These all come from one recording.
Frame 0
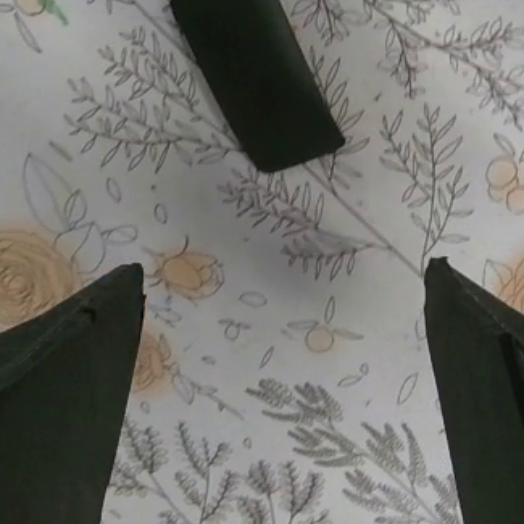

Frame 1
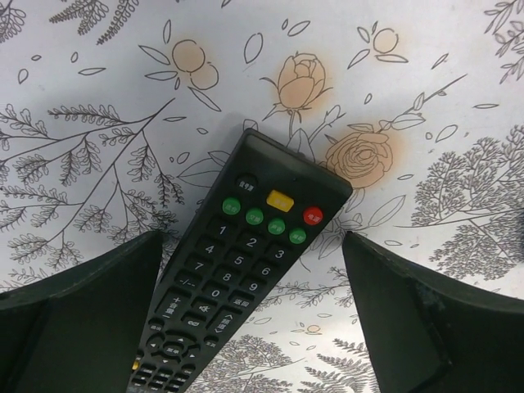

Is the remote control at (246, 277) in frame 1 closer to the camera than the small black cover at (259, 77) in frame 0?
yes
